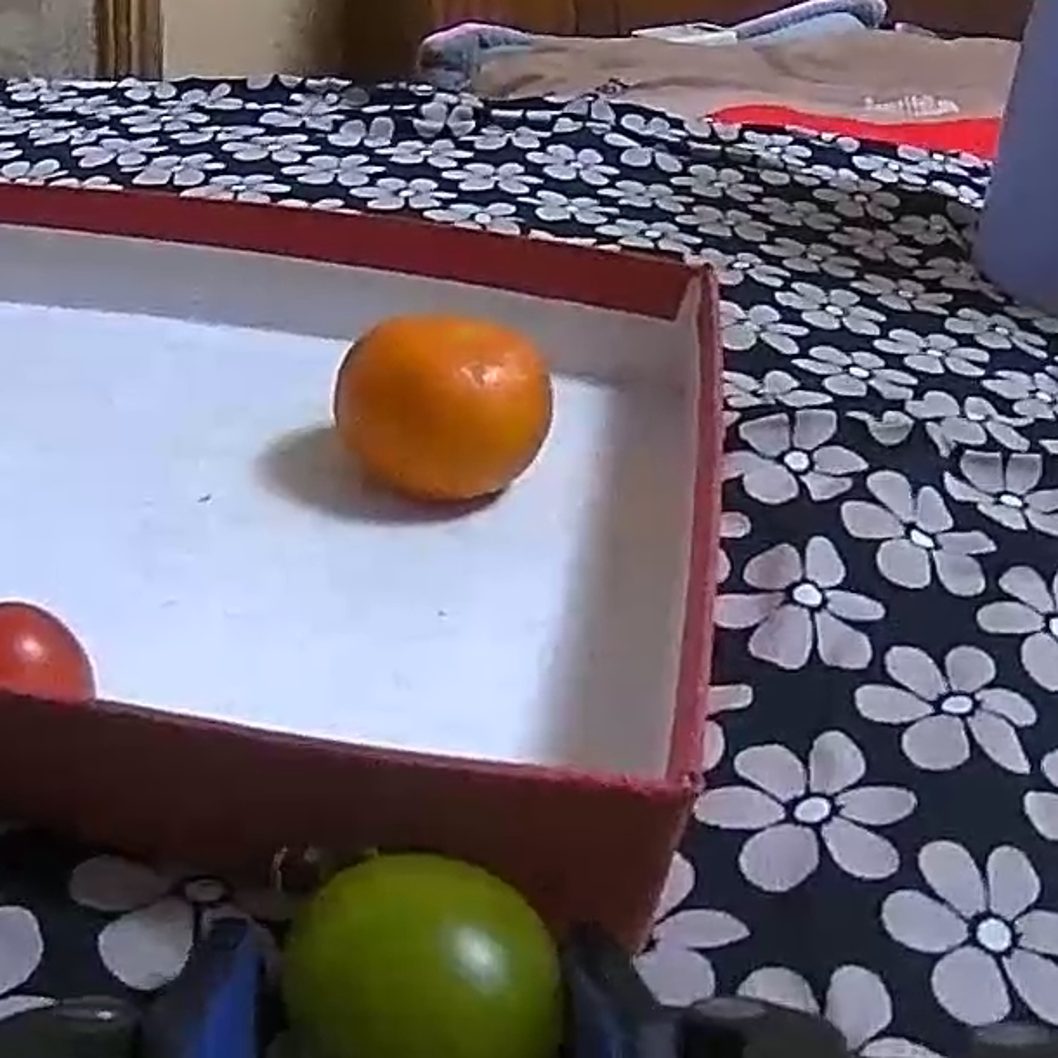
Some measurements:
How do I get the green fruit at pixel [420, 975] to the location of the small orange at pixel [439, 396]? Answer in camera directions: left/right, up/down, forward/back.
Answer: 0.5 cm to the right, 8.2 cm up, 12.7 cm forward
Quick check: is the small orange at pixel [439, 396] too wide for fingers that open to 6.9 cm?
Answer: nope
